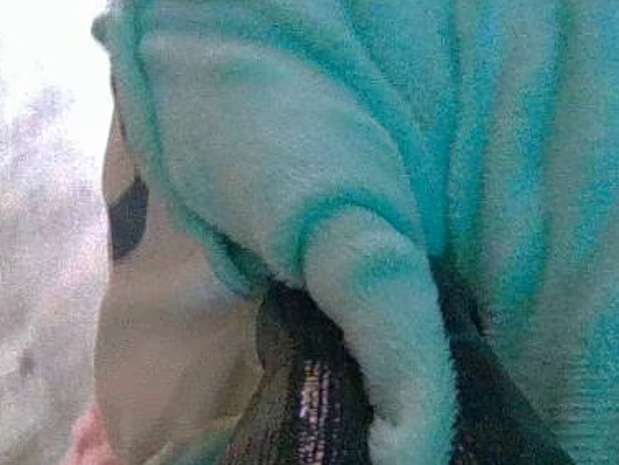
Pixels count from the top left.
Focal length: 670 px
Q: From point 196,251, how far is point 471,277?
A) 2 centimeters
B) 4 centimeters
A: B
Q: From point 139,66, how far is point 15,375?
A) 108 centimeters
B) 14 centimeters
C) 27 centimeters
D) 55 centimeters
A: D
Q: From point 41,88, how far is point 330,205?
A) 91 centimeters
B) 63 centimeters
A: A
Q: Point 41,88 vs point 15,375: how much deeper into the scene is the first?
A) 31 centimeters
B) 14 centimeters
C) 68 centimeters
D) 6 centimeters
A: A
Q: Depth to point 348,335, please.
A) 7 centimeters
B) 2 centimeters
C) 4 centimeters
D) 3 centimeters
A: A
Q: Can you tell how far point 196,251 is from the camera?
A) 10 centimeters
B) 21 centimeters
A: A
Q: depth check: point 330,205 vs point 139,66, which is farther
A) point 139,66
B) point 330,205
A: A
Q: Depth of point 471,277 from the viewer?
A) 9 centimeters
B) 19 centimeters
A: A
